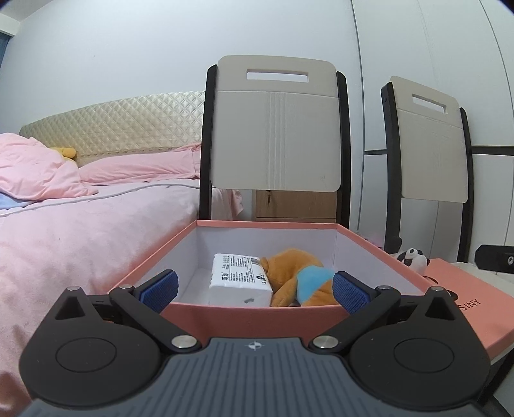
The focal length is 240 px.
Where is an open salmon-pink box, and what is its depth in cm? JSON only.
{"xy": [244, 316], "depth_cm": 16.0}
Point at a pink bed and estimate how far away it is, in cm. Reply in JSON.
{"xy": [80, 225], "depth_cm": 22.7}
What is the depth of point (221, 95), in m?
0.508
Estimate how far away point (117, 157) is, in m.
0.926
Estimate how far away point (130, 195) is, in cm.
43.4
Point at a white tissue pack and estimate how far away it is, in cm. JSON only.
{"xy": [239, 279], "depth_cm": 33.5}
